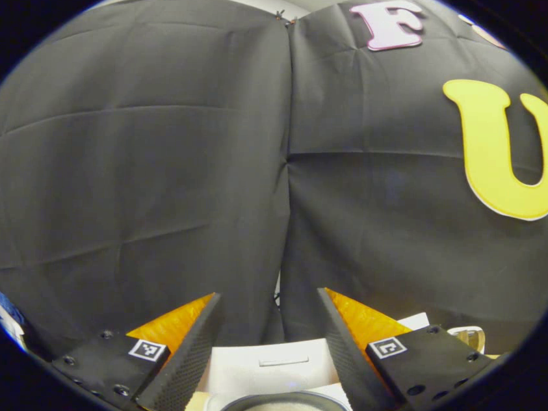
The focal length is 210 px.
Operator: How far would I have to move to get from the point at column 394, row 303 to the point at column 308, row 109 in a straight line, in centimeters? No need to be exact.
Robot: 71
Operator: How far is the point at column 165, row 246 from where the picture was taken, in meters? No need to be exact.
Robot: 0.52
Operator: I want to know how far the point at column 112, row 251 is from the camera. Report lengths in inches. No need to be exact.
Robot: 17
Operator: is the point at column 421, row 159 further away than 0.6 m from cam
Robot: no
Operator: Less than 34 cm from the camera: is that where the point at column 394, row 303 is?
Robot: no
